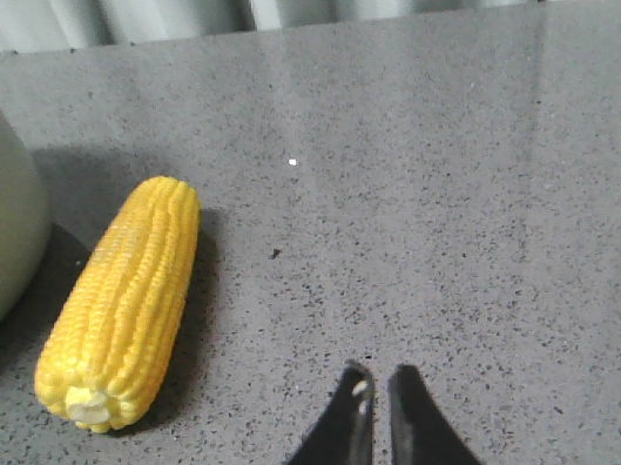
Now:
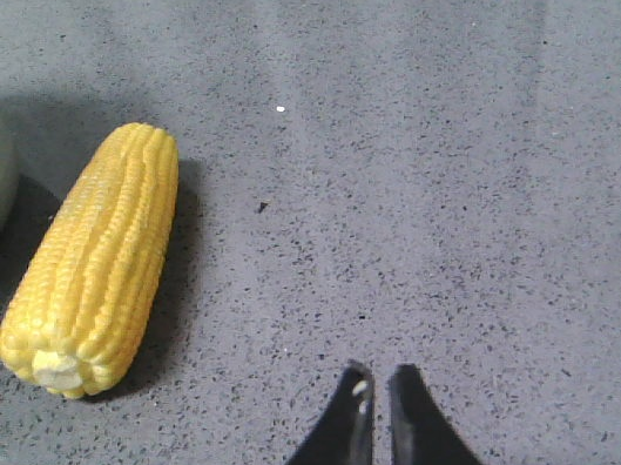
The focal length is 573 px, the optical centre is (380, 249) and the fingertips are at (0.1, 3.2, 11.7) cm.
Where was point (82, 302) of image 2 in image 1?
[112, 342]
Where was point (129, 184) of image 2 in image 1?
[156, 233]
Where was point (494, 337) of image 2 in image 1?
[492, 376]
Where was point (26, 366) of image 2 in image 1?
[59, 402]
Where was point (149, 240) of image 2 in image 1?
[173, 284]
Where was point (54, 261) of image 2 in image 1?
[88, 304]
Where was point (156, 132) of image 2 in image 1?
[180, 184]
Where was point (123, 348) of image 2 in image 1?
[148, 385]
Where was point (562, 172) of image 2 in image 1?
[555, 222]
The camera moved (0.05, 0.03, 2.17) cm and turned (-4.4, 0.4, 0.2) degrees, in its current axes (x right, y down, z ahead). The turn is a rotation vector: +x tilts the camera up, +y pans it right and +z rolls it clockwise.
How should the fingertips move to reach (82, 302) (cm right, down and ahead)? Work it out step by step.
Match in image 1: (112, 342)
Lens distortion: small
Without the rotation = (112, 342) rotated by (4.4, -0.4, -0.2) degrees = (110, 298)
Shift in x = 110 − 82 = 28 px
Pixels from centre = 110 − 380 = -270 px
Depth = (focal length × move right − pixels from centre × move ahead) / shift = (573 × 0.05 − (-270) × 2.17) / 28 = (28.65 − (-585.9)) / 28 = 614.55 / 28 = 21.9 cm
Right of the camera = (x − centre x) × depth / focal length = (82 − 380) × 21.9 / 573 = -11.4 cm
Down from the camera = (y − centre y) × depth / focal length = (302 − 249) × 21.9 / 573 = 2.0 cm
From the fingertips = (right, down, depth) − fingertips = (-11.4, 2.0, 21.9) − (0.1, 3.2, 11.7) = (-11.5, -1.2, 10.2) cm
Between the fingers? no
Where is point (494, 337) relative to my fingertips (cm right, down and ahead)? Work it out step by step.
Match in image 1: (492, 376)
Lens distortion: small
Without the rotation = (492, 376) rotated by (4.4, -0.4, -0.2) degrees = (487, 330)
Shift in x = 487 − 494 = -7 px, too small to triangulate
Estimated depth ≈ 24.2 cm
Right of the camera = (x − centre x) × depth / focal length = (494 − 380) × 24.2 / 573 = 4.8 cm
Down from the camera = (y − centre y) × depth / focal length = (337 − 249) × 24.2 / 573 = 3.7 cm
From the fingertips = (right, down, depth) − fingertips = (4.8, 3.7, 24.2) − (0.1, 3.2, 11.7) = (4.7, 0.5, 12.5) cm
Between the fingers? no
